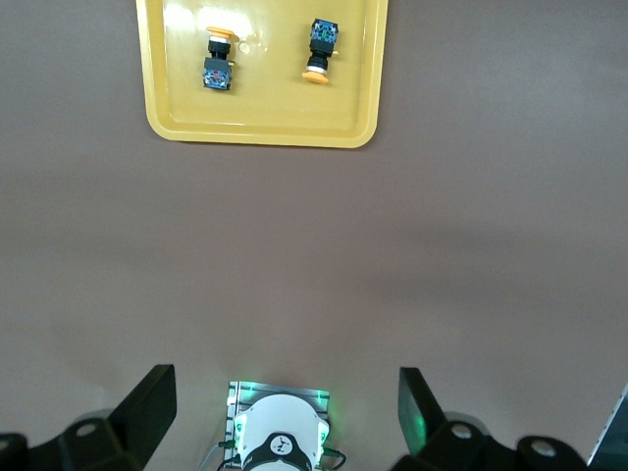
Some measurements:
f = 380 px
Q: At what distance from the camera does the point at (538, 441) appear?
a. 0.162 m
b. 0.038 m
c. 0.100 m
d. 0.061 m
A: c. 0.100 m
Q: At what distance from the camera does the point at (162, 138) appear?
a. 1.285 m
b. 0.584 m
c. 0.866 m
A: b. 0.584 m
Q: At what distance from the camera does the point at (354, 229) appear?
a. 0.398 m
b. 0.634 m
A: b. 0.634 m
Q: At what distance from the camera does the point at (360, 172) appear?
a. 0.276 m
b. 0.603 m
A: b. 0.603 m
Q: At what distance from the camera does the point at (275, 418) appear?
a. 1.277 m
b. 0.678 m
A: b. 0.678 m
